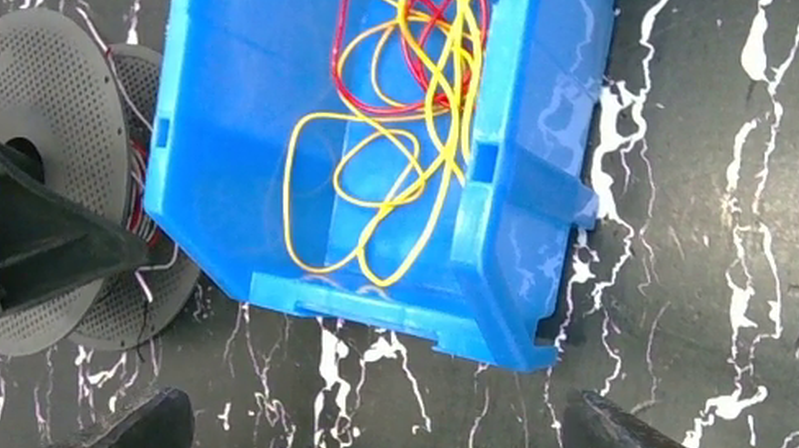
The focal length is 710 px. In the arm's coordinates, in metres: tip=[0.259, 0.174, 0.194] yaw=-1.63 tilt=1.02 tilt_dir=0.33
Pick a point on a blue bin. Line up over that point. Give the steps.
Blue bin: pixel (256, 0)
Going straight down, the gripper lands at: (608, 371)
Offset right in the picture ≈ -0.122 m
Offset up in the picture ≈ 0.157 m
Picture right, in the arm's axes = (cos(yaw), sin(yaw)) = (cos(-1.63), sin(-1.63)) = (-0.059, -0.998)
Picture up, in the arm's axes = (-sin(yaw), cos(yaw)) = (0.998, -0.059)
Move = offset right × picture right + offset up × picture up = -0.122 × (-0.059, -0.998) + 0.157 × (0.998, -0.059) = (0.164, 0.112) m
New position = tip + move = (0.259, 0.174) + (0.164, 0.112) = (0.423, 0.286) m
Distance to move = √(0.164² + 0.112²) = 0.199 m
Already lined up (within 0.02 m)? 0.199 ≥ 0.02, so no
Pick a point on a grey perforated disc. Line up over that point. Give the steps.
Grey perforated disc: pixel (28, 74)
Going straight down, the gripper lands at: (608, 371)
Offset right in the picture ≈ -0.299 m
Offset up in the picture ≈ 0.166 m
Picture right, in the arm's axes = (cos(yaw), sin(yaw)) = (cos(-1.63), sin(-1.63)) = (-0.059, -0.998)
Picture up, in the arm's axes = (-sin(yaw), cos(yaw)) = (0.998, -0.059)
Move = offset right × picture right + offset up × picture up = -0.299 × (-0.059, -0.998) + 0.166 × (0.998, -0.059) = (0.183, 0.289) m
New position = tip + move = (0.259, 0.174) + (0.183, 0.289) = (0.442, 0.463) m
Distance to move = √(0.183² + 0.289²) = 0.342 m
Already lined up (within 0.02 m)? 0.342 ≥ 0.02, so no
